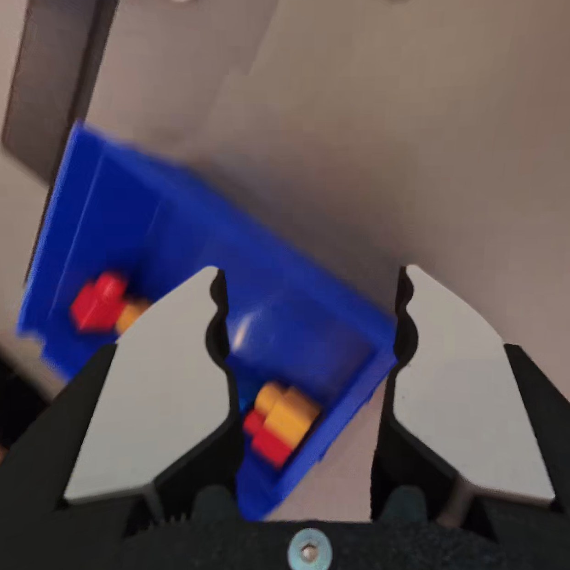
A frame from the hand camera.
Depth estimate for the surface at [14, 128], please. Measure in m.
0.48 m
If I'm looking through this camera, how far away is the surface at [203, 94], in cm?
36 cm
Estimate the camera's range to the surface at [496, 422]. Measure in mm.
67 mm
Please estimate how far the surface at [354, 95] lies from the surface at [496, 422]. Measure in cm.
29 cm
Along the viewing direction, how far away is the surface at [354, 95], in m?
0.30 m
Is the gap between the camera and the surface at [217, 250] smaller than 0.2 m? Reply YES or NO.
NO
